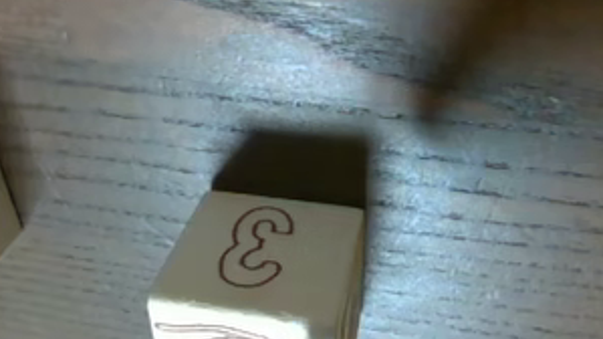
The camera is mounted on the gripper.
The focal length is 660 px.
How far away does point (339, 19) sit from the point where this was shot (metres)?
0.101
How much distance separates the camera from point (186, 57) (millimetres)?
111
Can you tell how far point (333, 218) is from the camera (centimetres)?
11.8
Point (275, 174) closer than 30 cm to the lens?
yes
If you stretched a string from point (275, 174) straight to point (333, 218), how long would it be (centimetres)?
1.4
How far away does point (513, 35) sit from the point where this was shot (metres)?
0.097
